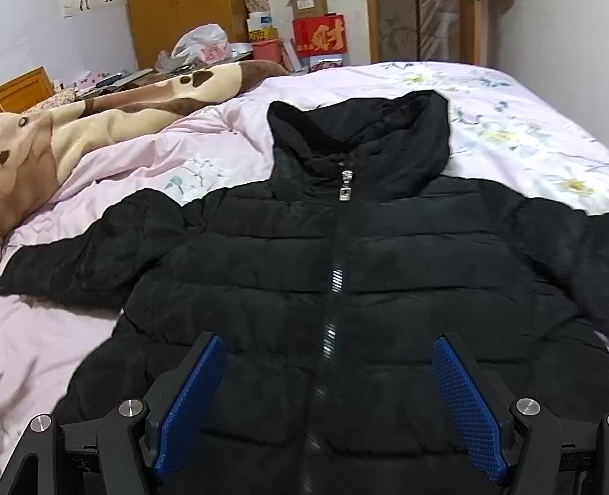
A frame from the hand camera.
Give me the range from the camera to pixel (596, 86). Answer in cm. A rough figure will do.
100 cm
How far back from the lens is pixel (287, 139)? Answer in cm. A rough figure will do.
51 cm
ok so pixel (78, 113) and pixel (67, 225), which one is further away from the camera in this shot
pixel (78, 113)
Ranking pixel (356, 63) and pixel (351, 453) by distance from the camera, which comes out farther?
pixel (356, 63)
Depth estimate for pixel (419, 485), please. Answer in cm. A rough figure will do.
17 cm
